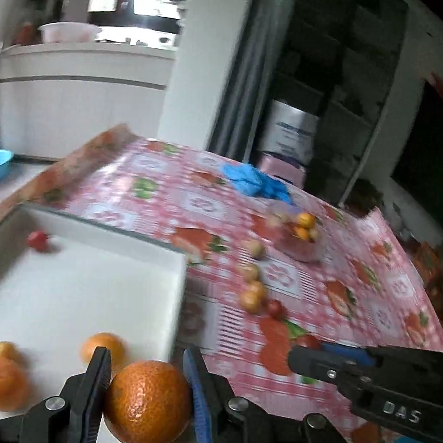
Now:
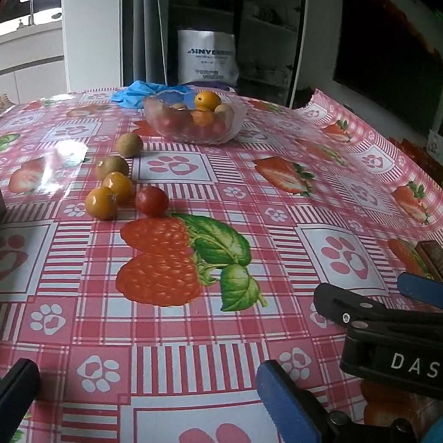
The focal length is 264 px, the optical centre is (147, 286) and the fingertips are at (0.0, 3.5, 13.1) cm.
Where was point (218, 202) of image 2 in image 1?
[303, 314]
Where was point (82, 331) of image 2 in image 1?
[243, 380]
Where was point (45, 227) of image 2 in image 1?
[213, 304]
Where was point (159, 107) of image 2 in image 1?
[278, 222]
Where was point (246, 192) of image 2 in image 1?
[317, 309]
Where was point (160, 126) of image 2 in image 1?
[275, 238]
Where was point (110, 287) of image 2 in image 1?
[255, 359]
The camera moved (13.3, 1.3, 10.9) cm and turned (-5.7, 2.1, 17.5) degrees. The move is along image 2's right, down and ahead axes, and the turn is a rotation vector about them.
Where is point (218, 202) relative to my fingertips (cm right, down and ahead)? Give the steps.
Same point in image 1: (303, 314)
Lens distortion: too large to triangulate
Estimated depth ≈ 19.6 cm
Right of the camera ≈ 5.6 cm
Down from the camera ≈ -6.7 cm
Offset = (right, down, depth) - fingertips = (5.6, -6.7, 19.6) - (0.0, 3.5, 13.1) = (5.6, -10.2, 6.5) cm
Is that point where the fingertips would close? no
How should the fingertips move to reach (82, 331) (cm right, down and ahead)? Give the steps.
Same point in image 1: (243, 380)
Lens distortion: too large to triangulate
Estimated depth ≈ 12.7 cm
Right of the camera = (x - centre x) · depth / focal length = (82 - 147) · 12.7 / 264 = -3.1 cm
Down from the camera = (y - centre y) · depth / focal length = (331 - 286) · 12.7 / 264 = 2.2 cm
Offset = (right, down, depth) - fingertips = (-3.1, 2.2, 12.7) - (0.0, 3.5, 13.1) = (-3.1, -1.3, -0.4) cm
Is that point where the fingertips would close? maybe
